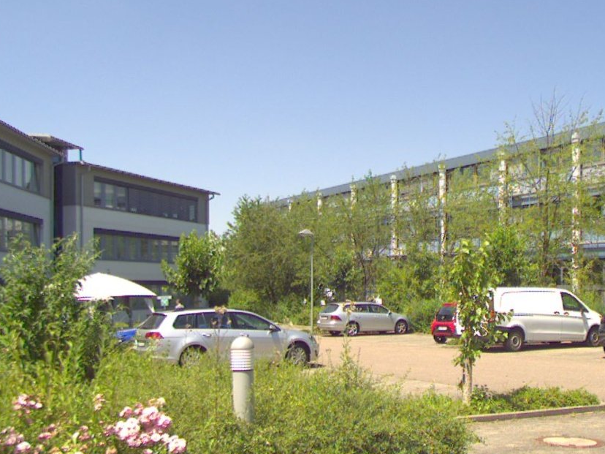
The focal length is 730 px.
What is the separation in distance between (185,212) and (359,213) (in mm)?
19125

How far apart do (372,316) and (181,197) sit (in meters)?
28.3

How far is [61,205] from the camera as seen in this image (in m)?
46.1

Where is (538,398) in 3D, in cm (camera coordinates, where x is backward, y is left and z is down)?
(-971, -329, 229)

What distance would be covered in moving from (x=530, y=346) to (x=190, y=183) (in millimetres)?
38477

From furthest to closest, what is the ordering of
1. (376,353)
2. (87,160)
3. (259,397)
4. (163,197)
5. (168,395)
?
1. (163,197)
2. (87,160)
3. (376,353)
4. (259,397)
5. (168,395)

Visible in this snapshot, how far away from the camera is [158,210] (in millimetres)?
53740

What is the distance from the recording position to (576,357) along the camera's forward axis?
1778cm

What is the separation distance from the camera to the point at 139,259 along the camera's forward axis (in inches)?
2019

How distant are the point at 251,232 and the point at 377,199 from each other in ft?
28.6

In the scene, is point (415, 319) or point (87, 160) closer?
point (415, 319)

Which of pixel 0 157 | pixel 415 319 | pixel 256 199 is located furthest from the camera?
pixel 256 199

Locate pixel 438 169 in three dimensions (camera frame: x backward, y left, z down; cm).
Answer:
(-5130, -969, -391)

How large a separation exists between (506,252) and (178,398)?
1907cm

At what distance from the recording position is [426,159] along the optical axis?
43.3 m

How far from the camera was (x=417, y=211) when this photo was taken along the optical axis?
43087 mm

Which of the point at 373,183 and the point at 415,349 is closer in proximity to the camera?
the point at 415,349

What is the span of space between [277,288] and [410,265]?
1704cm

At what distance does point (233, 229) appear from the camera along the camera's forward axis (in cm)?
4953

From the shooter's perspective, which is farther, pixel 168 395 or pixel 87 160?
pixel 87 160

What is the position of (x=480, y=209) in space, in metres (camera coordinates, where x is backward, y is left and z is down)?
(-41.67, -10.39, -0.96)

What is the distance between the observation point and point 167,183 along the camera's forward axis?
2160 inches

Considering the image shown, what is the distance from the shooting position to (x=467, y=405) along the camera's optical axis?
920cm
